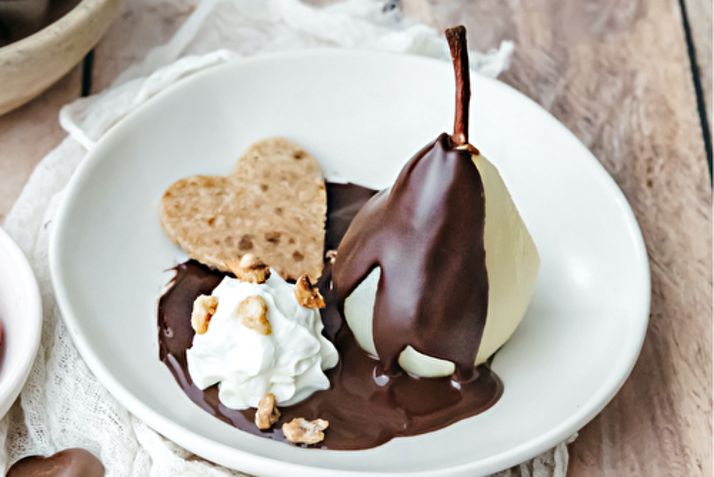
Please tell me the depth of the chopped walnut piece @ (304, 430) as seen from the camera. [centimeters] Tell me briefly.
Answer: The depth of the chopped walnut piece @ (304, 430) is 32.0 cm.
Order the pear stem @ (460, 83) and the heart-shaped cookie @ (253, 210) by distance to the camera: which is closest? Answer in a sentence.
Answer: When the pear stem @ (460, 83) and the heart-shaped cookie @ (253, 210) are compared by distance to the camera, the closer is the pear stem.
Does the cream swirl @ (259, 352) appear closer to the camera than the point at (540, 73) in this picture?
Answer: yes
